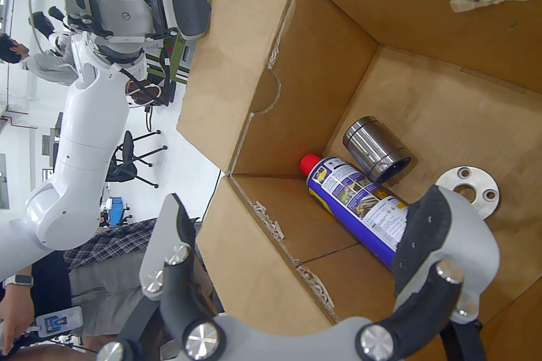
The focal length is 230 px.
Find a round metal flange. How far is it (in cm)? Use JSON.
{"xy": [470, 191], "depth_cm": 22.1}
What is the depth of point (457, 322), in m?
0.069
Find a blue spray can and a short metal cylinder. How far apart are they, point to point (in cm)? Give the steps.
Blue spray can: pixel (359, 204), depth ≈ 25.8 cm
Short metal cylinder: pixel (378, 150), depth ≈ 25.6 cm
Offset in the image plane ≈ 6.5 cm
Depth offset = 25.8 - 25.6 = 0.2 cm
Straight-line distance = √(offset in the image plane² + depth offset²) = √(6.5² + 0.2²) = 6.5 cm
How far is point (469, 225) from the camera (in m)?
0.073
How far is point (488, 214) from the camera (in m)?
0.202
